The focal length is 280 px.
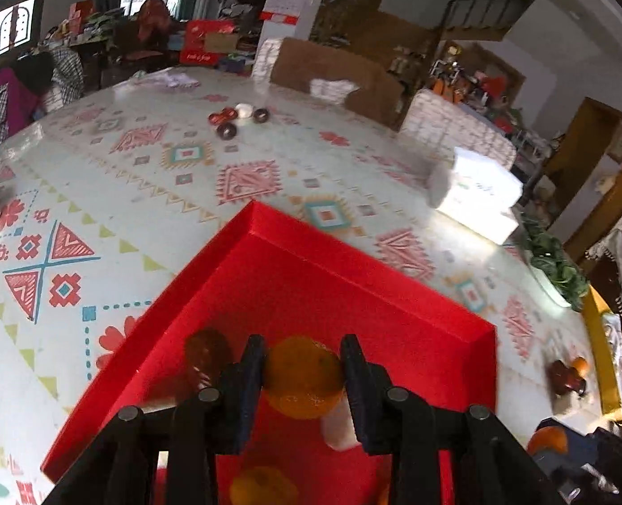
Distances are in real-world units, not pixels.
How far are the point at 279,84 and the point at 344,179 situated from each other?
608 mm

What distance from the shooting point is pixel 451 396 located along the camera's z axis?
0.175 m

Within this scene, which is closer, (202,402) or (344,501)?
(202,402)

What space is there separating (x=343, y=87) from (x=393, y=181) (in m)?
0.517

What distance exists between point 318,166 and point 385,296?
201 millimetres

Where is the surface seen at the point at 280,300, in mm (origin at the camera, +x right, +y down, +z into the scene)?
(-22, 34, 192)

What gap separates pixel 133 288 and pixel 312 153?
0.942 feet

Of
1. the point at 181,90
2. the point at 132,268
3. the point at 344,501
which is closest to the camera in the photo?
the point at 344,501

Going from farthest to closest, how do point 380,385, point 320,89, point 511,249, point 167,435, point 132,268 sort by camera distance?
point 320,89
point 511,249
point 132,268
point 380,385
point 167,435

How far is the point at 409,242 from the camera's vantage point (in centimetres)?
29.2

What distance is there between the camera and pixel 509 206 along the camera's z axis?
352 mm

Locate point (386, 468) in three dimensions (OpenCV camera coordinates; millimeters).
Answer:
(49, 134, 128)

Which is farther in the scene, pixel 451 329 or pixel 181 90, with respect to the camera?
pixel 181 90

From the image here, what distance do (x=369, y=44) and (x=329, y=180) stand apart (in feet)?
12.116

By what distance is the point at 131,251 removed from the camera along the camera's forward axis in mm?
184

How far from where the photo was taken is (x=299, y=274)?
0.697 ft

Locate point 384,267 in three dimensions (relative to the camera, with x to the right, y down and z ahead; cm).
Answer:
(5.5, 1.1, 20.1)

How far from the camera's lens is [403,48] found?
271.9 cm

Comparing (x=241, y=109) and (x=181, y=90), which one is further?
(x=181, y=90)

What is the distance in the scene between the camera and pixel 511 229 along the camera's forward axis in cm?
34.3

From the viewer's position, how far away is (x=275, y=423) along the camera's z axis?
13.4 centimetres

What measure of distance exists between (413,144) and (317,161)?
1.042 feet

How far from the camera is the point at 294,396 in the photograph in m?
0.097
